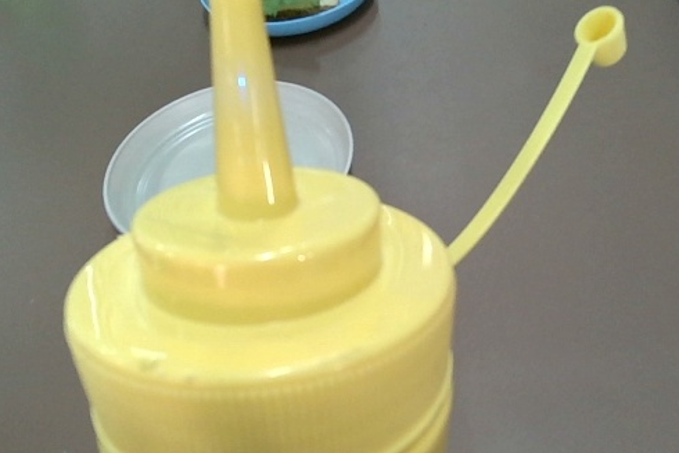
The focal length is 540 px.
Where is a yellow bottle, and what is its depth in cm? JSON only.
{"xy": [259, 337], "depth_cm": 6.9}
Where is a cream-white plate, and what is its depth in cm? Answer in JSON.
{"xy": [166, 151], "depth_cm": 45.9}
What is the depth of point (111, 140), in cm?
49.1
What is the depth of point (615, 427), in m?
0.296
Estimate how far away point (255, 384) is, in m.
0.065
